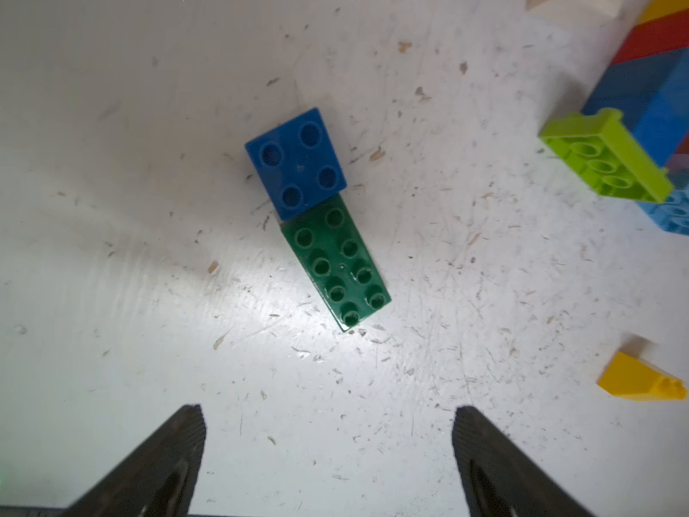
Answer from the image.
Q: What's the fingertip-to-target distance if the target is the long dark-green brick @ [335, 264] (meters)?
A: ~0.066 m
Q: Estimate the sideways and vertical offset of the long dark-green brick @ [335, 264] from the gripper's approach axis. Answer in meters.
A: 0.003 m to the right, 0.022 m up
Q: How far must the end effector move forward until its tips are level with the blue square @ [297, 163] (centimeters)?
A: ~5.7 cm
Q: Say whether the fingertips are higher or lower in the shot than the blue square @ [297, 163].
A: Lower
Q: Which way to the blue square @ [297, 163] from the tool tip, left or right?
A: Left
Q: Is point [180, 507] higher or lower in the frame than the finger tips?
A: Lower
